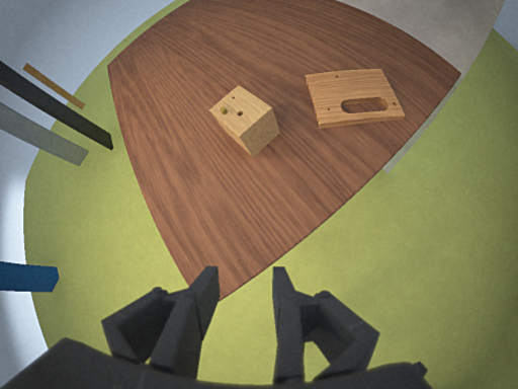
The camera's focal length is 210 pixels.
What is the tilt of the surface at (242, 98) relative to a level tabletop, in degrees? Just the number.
0
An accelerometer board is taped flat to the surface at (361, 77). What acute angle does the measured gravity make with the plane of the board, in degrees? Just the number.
90
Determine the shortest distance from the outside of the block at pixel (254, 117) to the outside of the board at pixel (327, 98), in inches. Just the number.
3
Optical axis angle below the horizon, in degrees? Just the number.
70
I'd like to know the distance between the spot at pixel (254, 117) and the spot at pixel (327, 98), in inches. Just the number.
6
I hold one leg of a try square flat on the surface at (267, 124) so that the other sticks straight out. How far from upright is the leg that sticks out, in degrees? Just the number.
90
